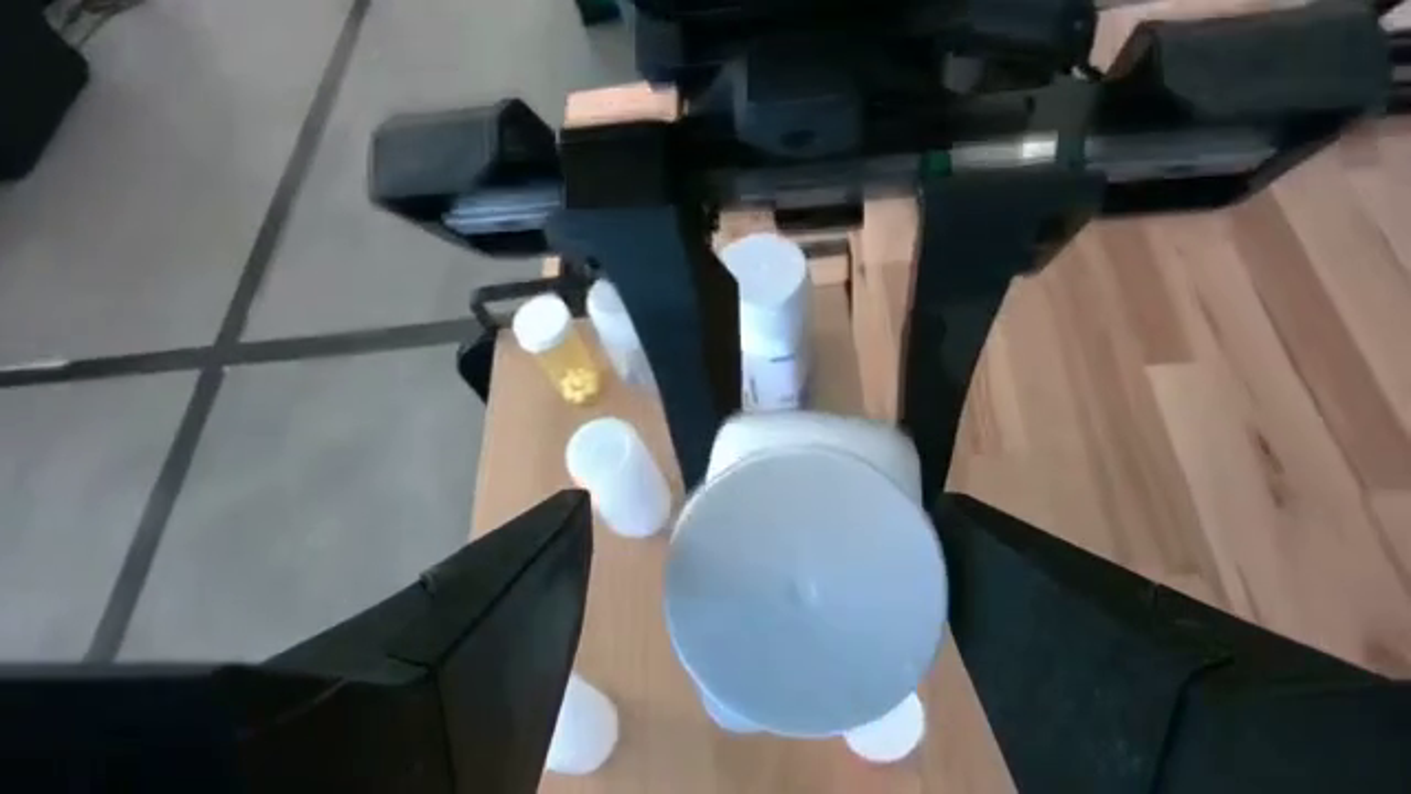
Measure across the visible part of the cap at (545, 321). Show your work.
Real size ~ 2.6 cm
Edges: (517, 336), (568, 310)
Apparent size = sqrt((568 - 517)**2 + (336 - 310)**2) = 57 px
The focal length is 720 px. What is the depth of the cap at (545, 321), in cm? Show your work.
Depth = focal length * real size / apparent size = 720 * 2.6 / 57 = 32.8 cm
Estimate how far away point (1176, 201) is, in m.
0.156
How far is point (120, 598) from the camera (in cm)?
150.7
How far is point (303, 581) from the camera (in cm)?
145.7
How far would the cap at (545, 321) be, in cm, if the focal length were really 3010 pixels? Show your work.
Depth = focal length * real size / apparent size = 3010 * 2.6 / 57 = 137.3 cm
